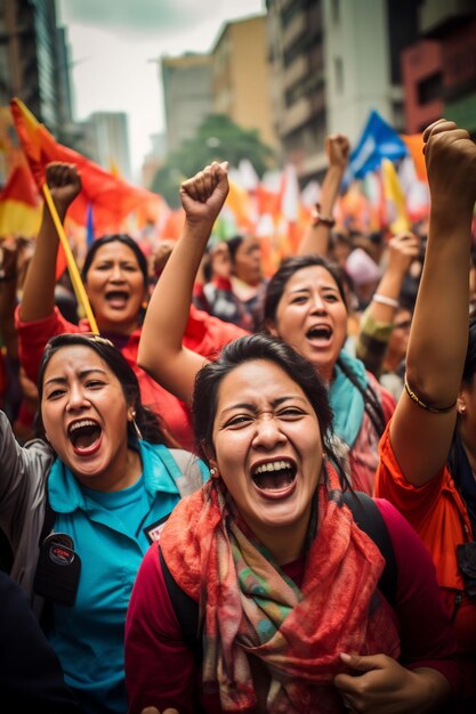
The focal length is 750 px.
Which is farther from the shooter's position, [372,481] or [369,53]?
[369,53]

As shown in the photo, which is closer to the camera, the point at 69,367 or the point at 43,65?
the point at 69,367

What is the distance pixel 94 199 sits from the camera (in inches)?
176

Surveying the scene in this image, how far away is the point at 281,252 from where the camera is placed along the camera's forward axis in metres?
10.4

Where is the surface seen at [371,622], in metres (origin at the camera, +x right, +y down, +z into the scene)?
(0.32, 0.63, 1.77)

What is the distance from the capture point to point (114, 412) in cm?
243

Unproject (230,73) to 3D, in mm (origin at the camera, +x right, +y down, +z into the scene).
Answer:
(-773, -27442, 72375)

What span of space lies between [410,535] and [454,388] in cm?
40

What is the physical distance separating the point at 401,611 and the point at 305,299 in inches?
58.9

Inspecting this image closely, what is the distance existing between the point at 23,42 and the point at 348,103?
24497 millimetres

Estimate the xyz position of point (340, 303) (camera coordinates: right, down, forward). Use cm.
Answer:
(42, -22, 308)

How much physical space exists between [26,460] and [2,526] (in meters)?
0.22

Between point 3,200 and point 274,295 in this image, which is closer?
point 274,295

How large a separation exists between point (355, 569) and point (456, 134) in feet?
3.29

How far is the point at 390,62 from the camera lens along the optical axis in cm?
3309

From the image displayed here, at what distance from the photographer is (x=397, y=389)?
3.42 metres

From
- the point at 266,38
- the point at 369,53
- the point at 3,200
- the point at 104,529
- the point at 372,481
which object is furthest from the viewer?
the point at 266,38

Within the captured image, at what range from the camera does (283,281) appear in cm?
314

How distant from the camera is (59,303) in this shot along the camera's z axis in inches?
161

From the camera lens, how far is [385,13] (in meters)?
32.3

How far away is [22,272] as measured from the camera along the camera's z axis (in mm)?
5098

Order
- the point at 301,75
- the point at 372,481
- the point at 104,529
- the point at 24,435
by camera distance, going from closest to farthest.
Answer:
the point at 104,529, the point at 372,481, the point at 24,435, the point at 301,75

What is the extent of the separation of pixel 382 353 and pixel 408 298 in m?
1.72
